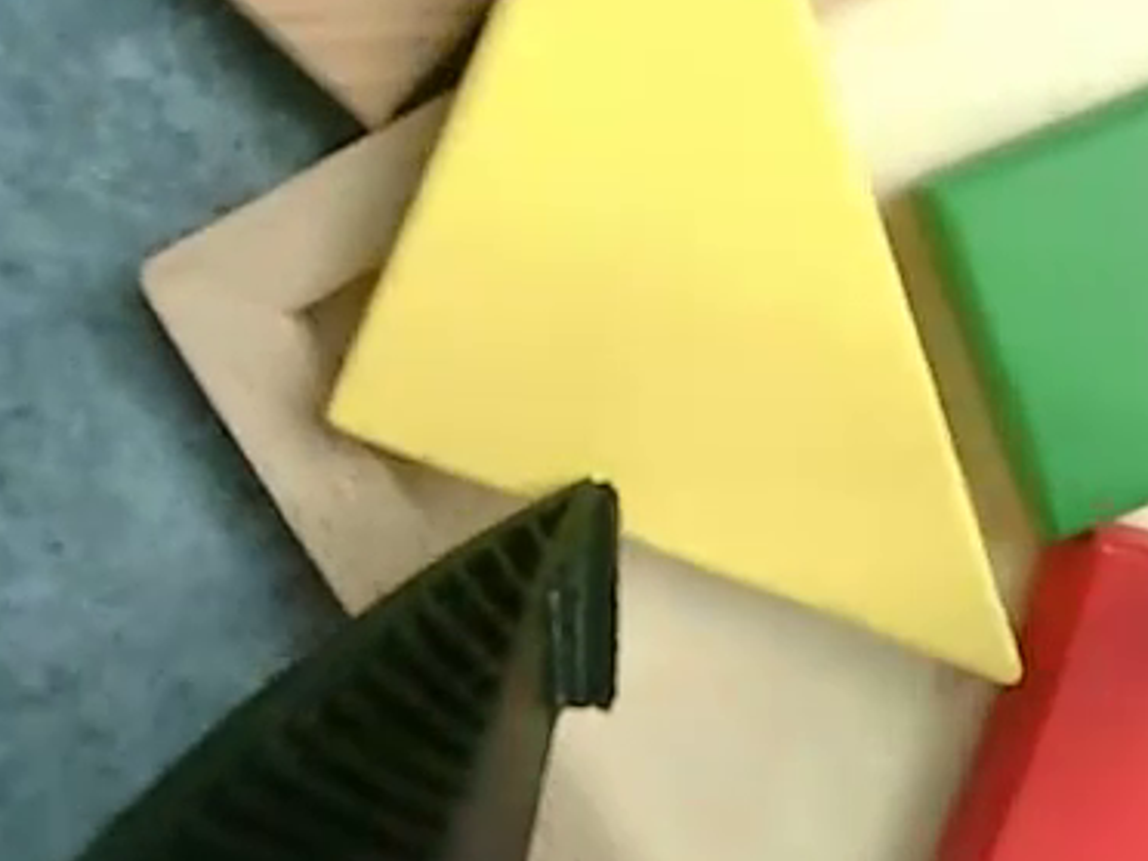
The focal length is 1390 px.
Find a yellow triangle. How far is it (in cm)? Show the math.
Location: (640, 291)
Edges: (376, 291), (846, 141)
Apparent size = sqrt((846 - 376)**2 + (291 - 141)**2) = 493 px
Physical size ~ 3.9 cm
Depth = focal length * physical size / apparent size = 1390 * 3.9 / 493 = 11.0 cm
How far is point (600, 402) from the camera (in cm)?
11.5
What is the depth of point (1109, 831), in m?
0.13
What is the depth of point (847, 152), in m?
0.11
